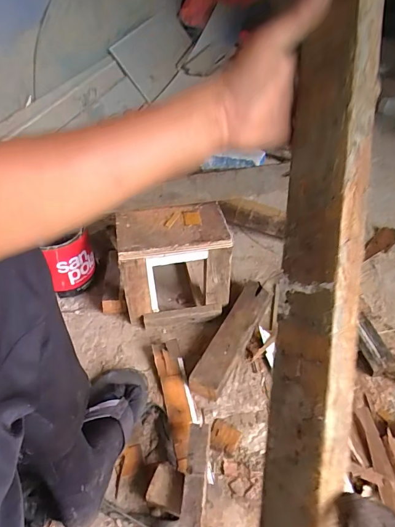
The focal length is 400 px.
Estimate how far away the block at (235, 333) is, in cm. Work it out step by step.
Edges: (260, 284), (199, 395)
True size ≈ 26.6 cm
Size in the image = √((260 − 199)² + (395 − 284)²) = 127 px
Depth = focal length × true size / size in the image = 400 × 26.6 / 127 = 83.8 cm
